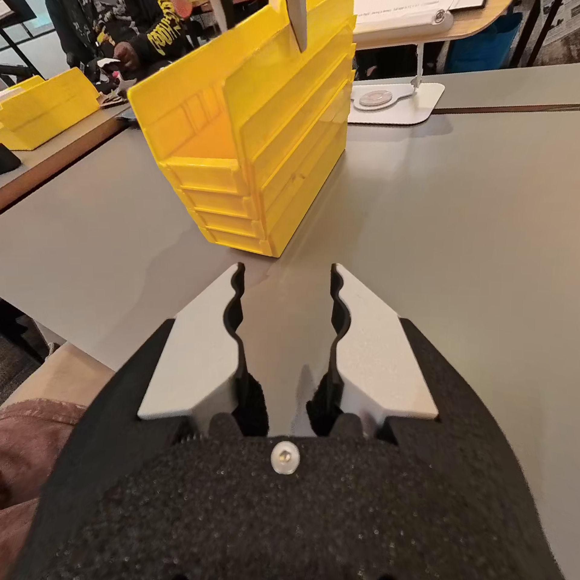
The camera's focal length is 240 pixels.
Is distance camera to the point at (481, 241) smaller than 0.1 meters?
Nope
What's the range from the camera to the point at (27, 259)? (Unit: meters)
Around 0.421 meters
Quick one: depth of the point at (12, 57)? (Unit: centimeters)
Around 284.7 centimeters
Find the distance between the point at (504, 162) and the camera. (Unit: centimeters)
Around 32.4 centimeters
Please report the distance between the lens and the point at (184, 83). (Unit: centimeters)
Around 23.0 centimeters
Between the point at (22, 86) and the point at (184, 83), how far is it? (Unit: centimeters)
Around 101.6 centimeters
